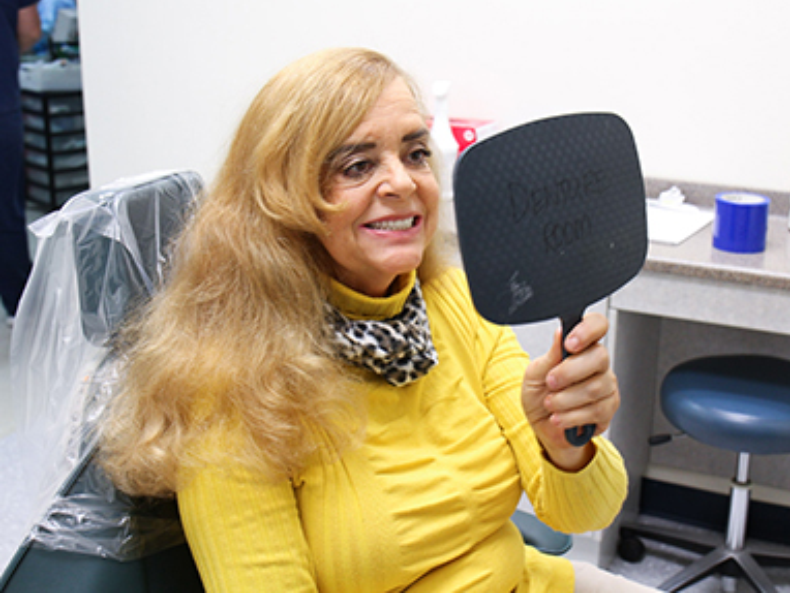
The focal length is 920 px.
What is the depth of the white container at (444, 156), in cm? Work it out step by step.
Edge pixels: (436, 81), (454, 233)
True span ~ 37.9 cm
Apparent span = sqrt((454 - 436)**2 + (233 - 81)**2) = 153 px
Depth = focal length * true span / apparent span = 920 * 37.9 / 153 = 227.9 cm
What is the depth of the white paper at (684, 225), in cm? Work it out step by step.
Edge pixels: (646, 209), (713, 218)
True span ~ 15.9 cm
Apparent span = sqrt((713 - 646)**2 + (218 - 209)**2) = 68 px
Depth = focal length * true span / apparent span = 920 * 15.9 / 68 = 215.1 cm
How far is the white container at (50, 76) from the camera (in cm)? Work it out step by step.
Edge pixels: (19, 77), (81, 75)
True span ~ 29.5 cm
Apparent span = sqrt((81 - 19)**2 + (77 - 75)**2) = 62 px
Depth = focal length * true span / apparent span = 920 * 29.5 / 62 = 437.7 cm
